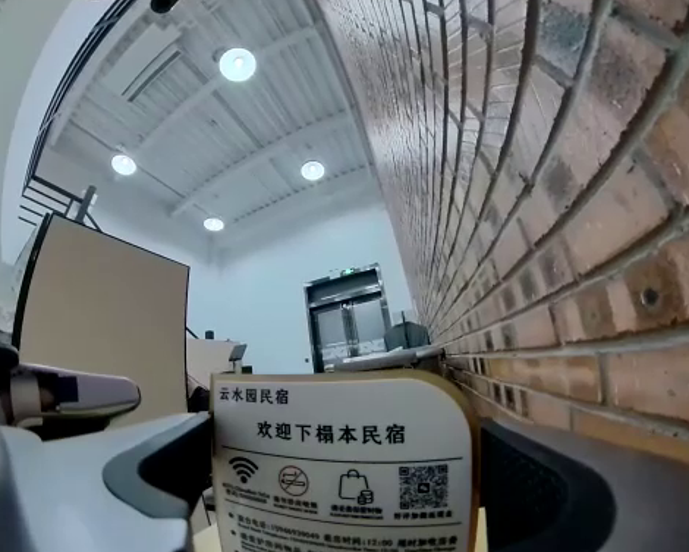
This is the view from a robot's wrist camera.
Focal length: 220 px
From the lens, pixel [175, 350] is about 1092 mm away.
From the lens, pixel [362, 438] is about 65 mm away.
From the lens, pixel [337, 257] is about 5431 mm away.
From the lens, pixel [175, 282] is about 1237 mm away.
From the lens, pixel [459, 436] is about 58 mm away.
